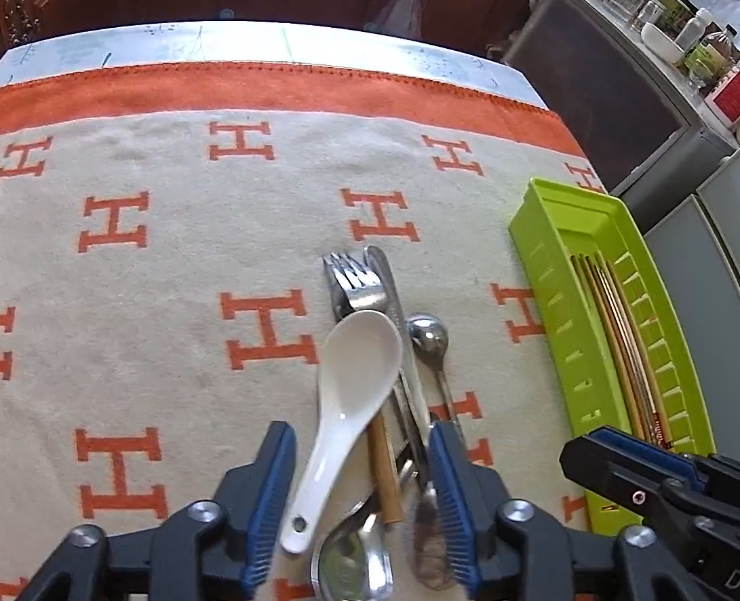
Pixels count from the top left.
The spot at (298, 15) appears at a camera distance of 33.2 inches.
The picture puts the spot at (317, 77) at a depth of 13.4 inches.
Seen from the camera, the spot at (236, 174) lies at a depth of 10.3 inches.
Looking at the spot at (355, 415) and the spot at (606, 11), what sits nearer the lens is the spot at (355, 415).
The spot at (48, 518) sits 5.3 inches from the camera.
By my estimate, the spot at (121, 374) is 7.2 inches from the camera.
